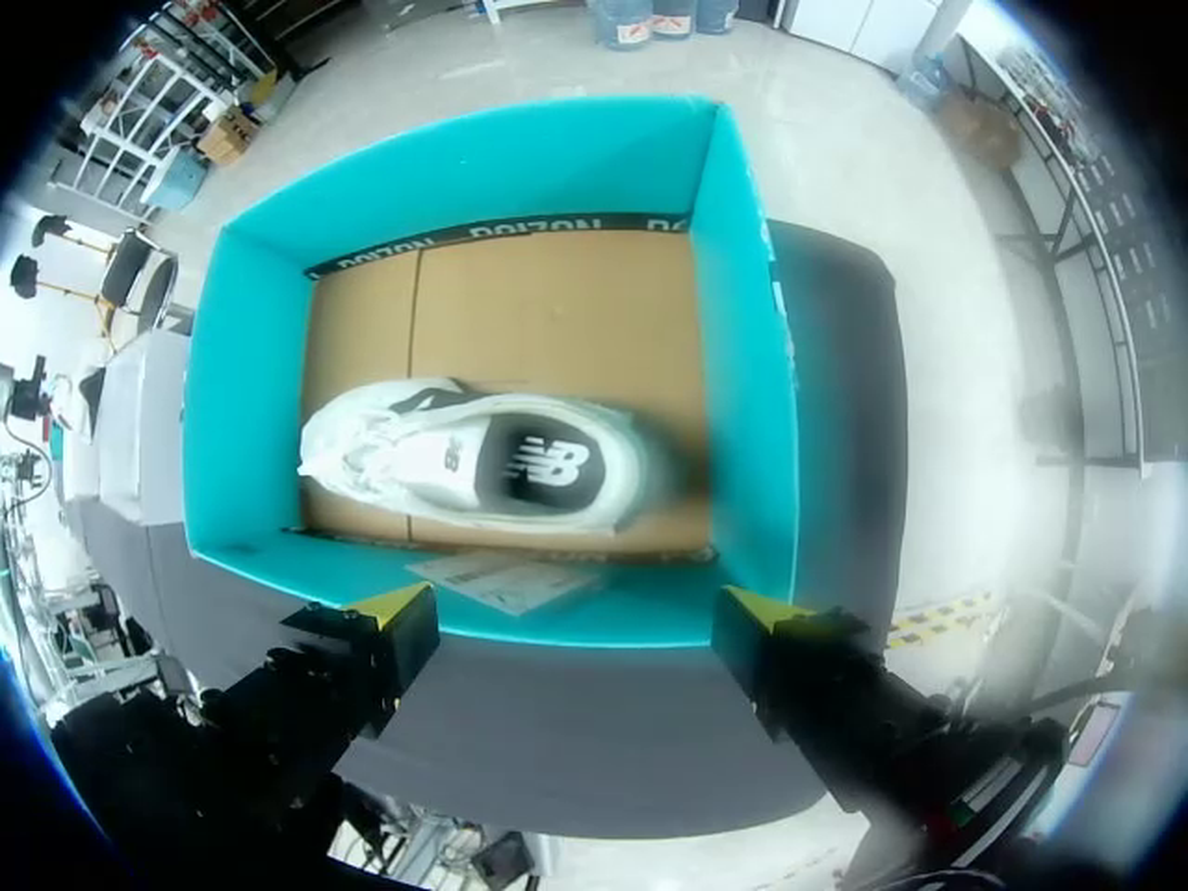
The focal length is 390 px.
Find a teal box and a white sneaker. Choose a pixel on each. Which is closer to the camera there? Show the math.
Teal box: pixel (641, 156), depth ≈ 20.5 cm
White sneaker: pixel (513, 463), depth ≈ 25.4 cm
Comparison: 20.5 < 25.4
Closer: teal box
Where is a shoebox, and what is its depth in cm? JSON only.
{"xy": [563, 249], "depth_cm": 30.6}
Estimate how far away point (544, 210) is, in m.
0.27
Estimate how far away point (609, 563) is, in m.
0.29
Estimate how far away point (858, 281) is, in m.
0.28
